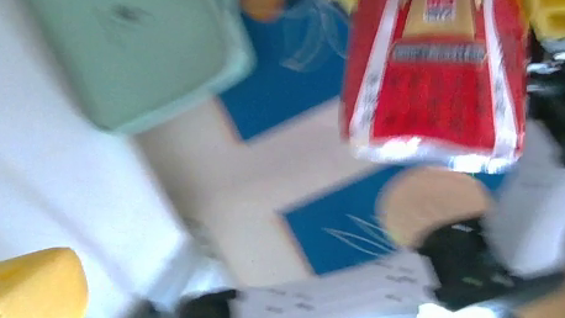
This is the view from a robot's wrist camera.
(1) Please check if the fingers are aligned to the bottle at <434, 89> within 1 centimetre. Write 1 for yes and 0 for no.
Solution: 0
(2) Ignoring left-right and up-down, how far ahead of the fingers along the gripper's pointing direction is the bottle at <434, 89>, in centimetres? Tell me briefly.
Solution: 4.9 centimetres more.
